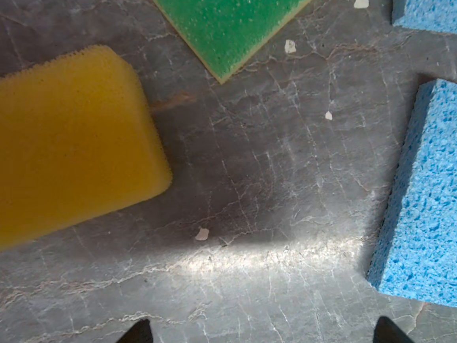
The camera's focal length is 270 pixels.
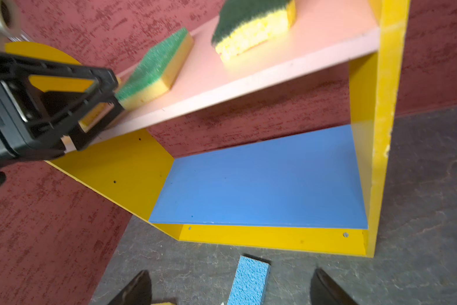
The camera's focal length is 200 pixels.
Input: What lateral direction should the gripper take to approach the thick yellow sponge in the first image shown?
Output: left
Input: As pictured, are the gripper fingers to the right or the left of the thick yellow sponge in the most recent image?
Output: right
